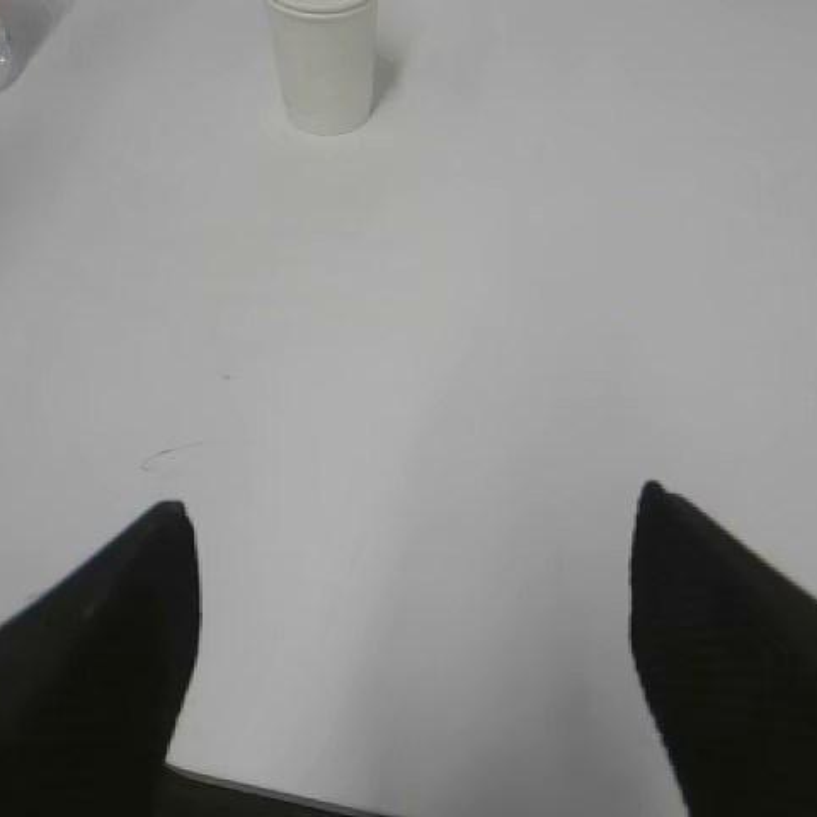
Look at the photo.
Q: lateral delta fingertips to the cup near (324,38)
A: Something like 4.0 cm left.
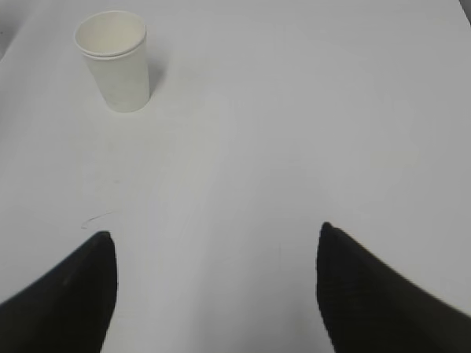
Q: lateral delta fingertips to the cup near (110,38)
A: Something like 10.9 cm left.
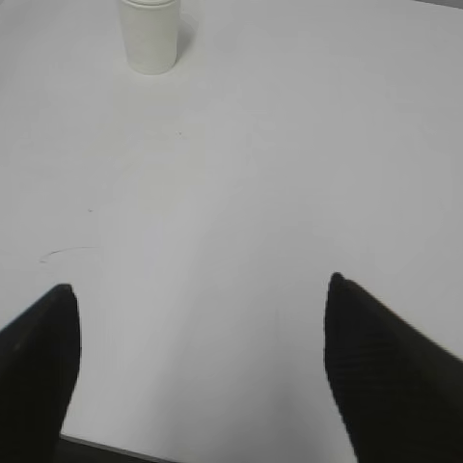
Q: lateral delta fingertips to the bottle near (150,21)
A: Something like 4.1 cm left.
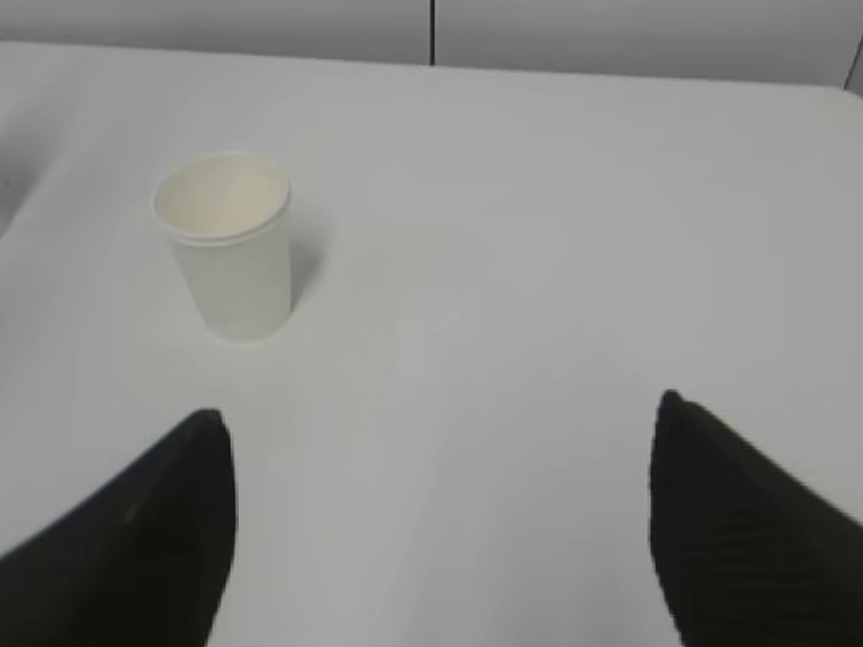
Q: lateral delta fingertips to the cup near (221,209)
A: Something like 12.2 cm left.
